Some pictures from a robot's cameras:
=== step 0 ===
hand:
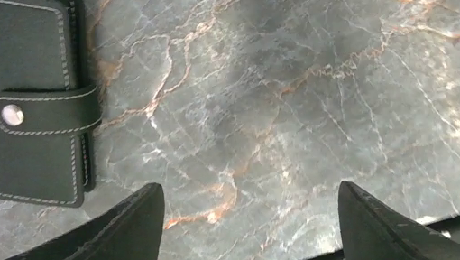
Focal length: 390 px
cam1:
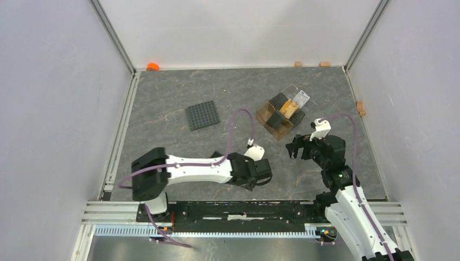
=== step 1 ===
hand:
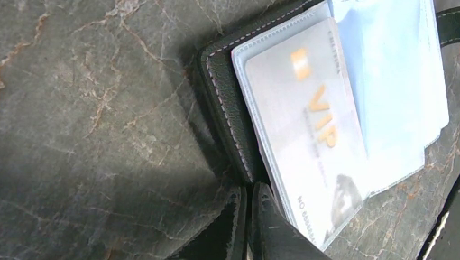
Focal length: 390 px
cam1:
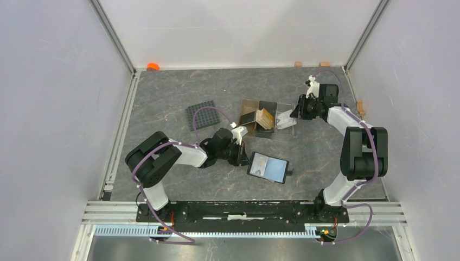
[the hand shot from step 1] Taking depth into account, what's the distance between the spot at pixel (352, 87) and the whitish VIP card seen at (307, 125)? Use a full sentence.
The Euclidean distance from the spot at pixel (352, 87) to the whitish VIP card seen at (307, 125) measures 32 mm.
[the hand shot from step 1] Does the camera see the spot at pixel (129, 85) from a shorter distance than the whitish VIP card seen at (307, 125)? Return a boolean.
true
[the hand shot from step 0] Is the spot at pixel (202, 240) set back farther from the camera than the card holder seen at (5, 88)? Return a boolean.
true
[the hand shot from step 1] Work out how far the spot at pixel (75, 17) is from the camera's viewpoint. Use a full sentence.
The estimated depth of the spot at pixel (75, 17) from the camera is 114 mm.
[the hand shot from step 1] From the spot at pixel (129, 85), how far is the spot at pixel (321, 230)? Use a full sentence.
A straight line from the spot at pixel (129, 85) to the spot at pixel (321, 230) would be 100 mm long.
